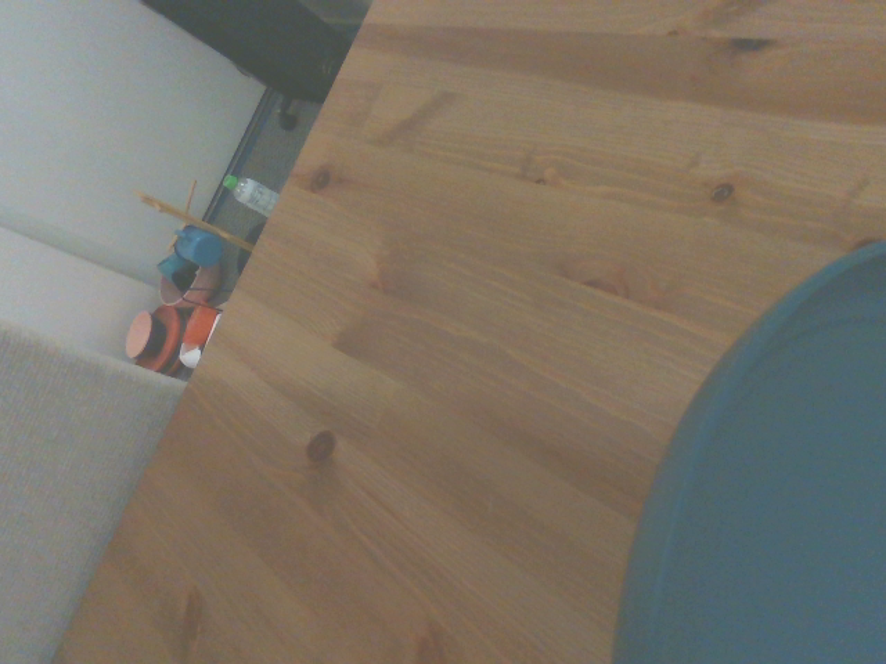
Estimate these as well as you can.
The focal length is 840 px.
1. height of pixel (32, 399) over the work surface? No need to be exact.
Approx. 93mm.
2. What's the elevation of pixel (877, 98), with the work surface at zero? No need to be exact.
Approx. 0mm.
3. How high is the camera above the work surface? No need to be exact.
Approx. 331mm.
